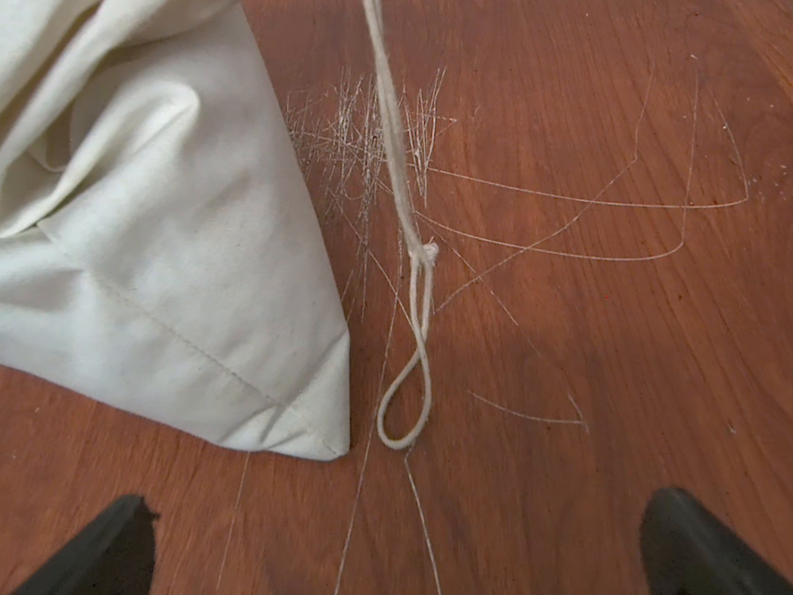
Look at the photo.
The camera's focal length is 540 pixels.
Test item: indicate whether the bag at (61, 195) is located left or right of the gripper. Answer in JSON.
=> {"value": "left"}
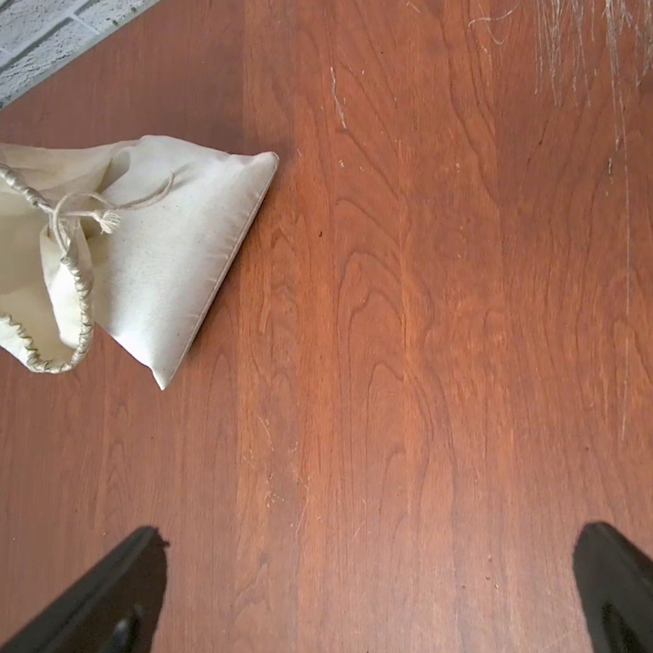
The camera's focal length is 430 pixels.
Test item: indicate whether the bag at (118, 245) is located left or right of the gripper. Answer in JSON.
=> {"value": "left"}
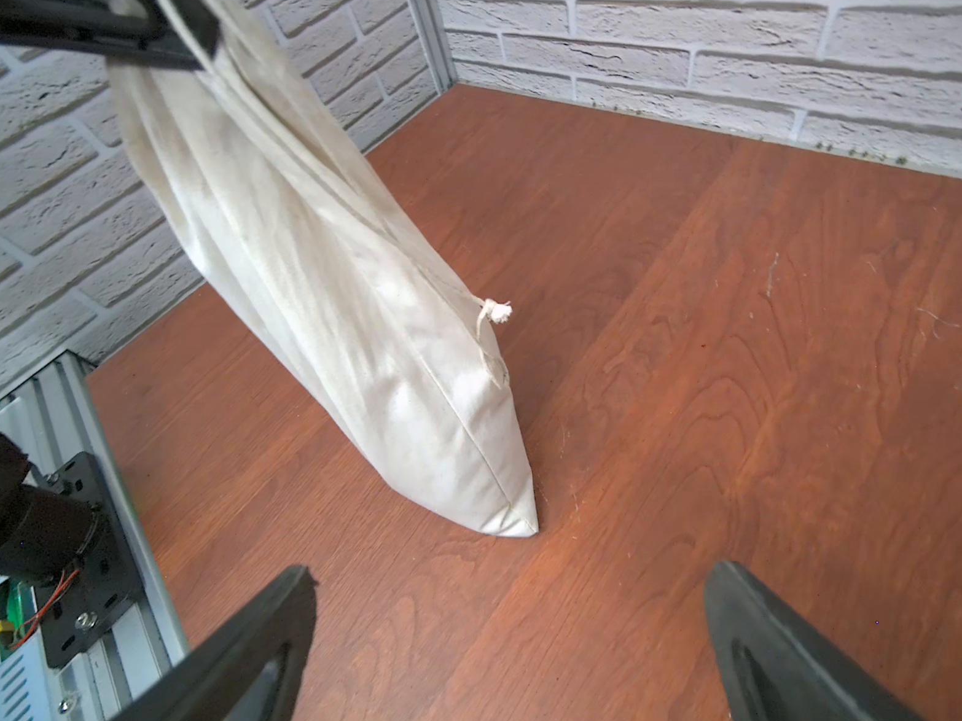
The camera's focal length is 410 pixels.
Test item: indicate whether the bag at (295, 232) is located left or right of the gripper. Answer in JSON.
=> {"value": "left"}
